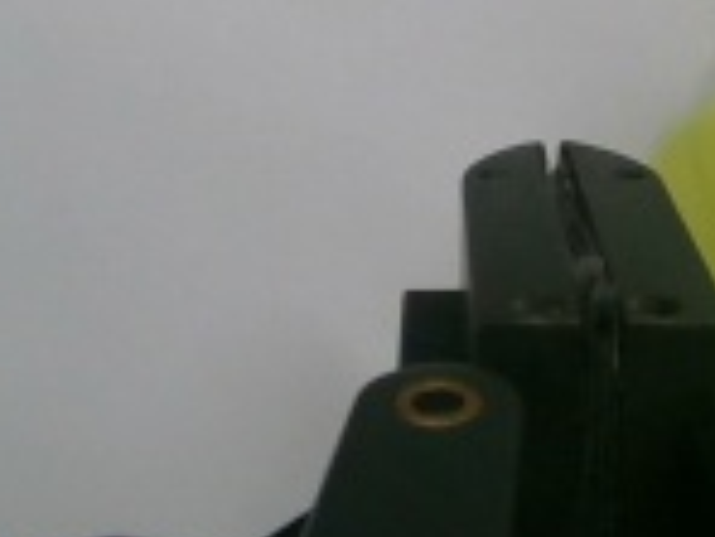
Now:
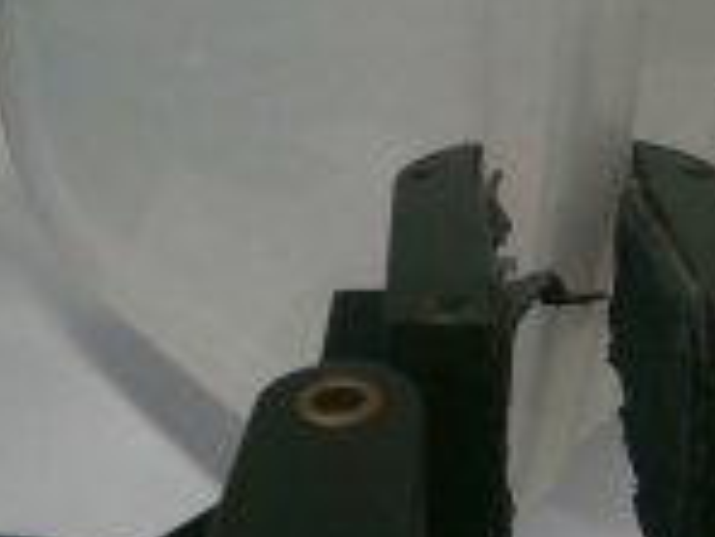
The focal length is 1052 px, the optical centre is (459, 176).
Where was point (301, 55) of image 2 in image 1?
out of view
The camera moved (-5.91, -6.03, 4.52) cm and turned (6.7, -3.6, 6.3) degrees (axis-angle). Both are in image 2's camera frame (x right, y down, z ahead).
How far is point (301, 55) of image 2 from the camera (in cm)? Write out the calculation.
Match in image 1: out of view, so can't triangulate
Depth ≈ 15.5 cm
